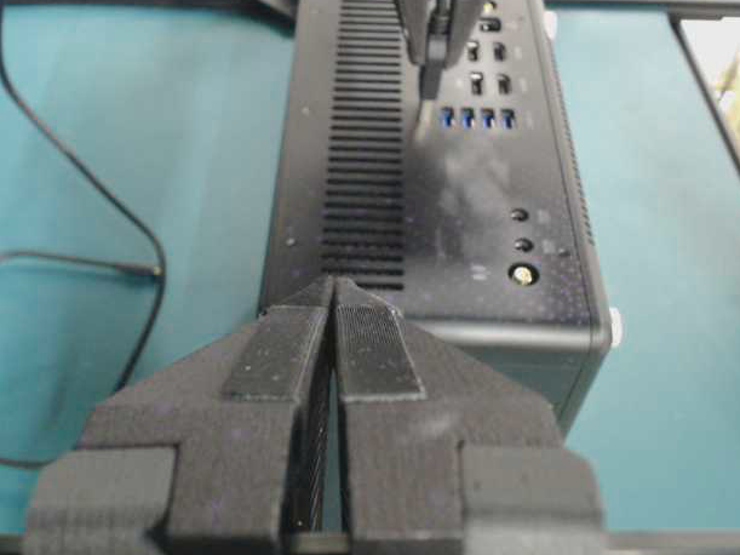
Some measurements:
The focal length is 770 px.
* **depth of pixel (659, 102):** 65.5 cm
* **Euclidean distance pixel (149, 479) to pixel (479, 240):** 21.4 cm
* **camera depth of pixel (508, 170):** 30.6 cm
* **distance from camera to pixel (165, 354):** 48.2 cm
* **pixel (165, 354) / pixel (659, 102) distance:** 45.6 cm
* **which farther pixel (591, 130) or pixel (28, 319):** pixel (591, 130)
